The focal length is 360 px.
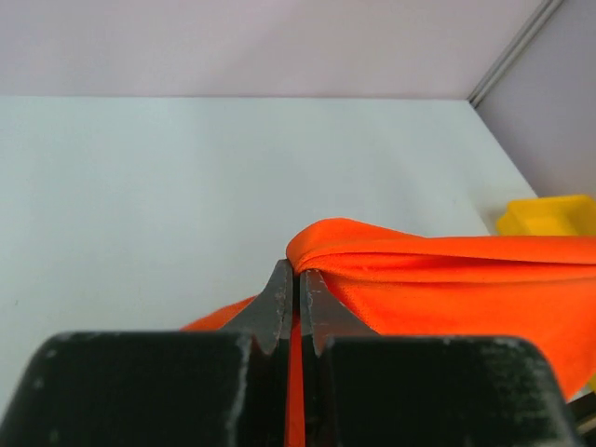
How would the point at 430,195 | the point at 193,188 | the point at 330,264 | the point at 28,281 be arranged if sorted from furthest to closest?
the point at 430,195 > the point at 193,188 > the point at 28,281 > the point at 330,264

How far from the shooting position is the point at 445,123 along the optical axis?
879 mm

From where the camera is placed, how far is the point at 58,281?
1.529ft

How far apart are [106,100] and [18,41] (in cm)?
13.8

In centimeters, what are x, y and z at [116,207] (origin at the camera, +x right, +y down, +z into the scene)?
(-27.0, -1.8, 54.1)

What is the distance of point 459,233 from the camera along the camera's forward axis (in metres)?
0.695

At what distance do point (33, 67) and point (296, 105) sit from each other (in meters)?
0.454

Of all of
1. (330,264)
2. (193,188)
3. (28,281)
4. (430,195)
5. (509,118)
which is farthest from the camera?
(509,118)

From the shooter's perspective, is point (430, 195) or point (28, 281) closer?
point (28, 281)

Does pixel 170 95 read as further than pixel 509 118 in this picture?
No

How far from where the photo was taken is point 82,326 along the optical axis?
444mm

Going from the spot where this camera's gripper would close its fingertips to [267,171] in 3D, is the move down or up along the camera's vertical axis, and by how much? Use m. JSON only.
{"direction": "up", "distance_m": 0.103}

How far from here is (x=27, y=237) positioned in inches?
19.09

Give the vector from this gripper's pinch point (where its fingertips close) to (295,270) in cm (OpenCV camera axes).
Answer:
(0.1, 0.1, -1.6)

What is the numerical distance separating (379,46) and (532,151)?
45.6cm

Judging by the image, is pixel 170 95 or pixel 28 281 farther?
pixel 170 95

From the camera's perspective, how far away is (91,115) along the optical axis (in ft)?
2.023

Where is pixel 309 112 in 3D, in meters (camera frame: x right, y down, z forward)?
(0.022, -0.225, 0.768)

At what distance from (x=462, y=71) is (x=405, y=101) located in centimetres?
15.6

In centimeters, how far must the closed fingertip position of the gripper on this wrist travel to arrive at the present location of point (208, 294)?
38.8

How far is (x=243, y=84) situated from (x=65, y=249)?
43.3cm

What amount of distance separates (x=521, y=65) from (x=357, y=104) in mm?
415

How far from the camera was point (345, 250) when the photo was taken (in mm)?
150

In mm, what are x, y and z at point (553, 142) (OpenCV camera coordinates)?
(578, -172, 822)

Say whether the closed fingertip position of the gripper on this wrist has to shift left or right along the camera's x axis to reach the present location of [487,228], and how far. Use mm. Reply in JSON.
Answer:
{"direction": "right", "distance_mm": 377}

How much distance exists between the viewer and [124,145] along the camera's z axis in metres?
0.602

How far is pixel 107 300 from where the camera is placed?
0.469 metres
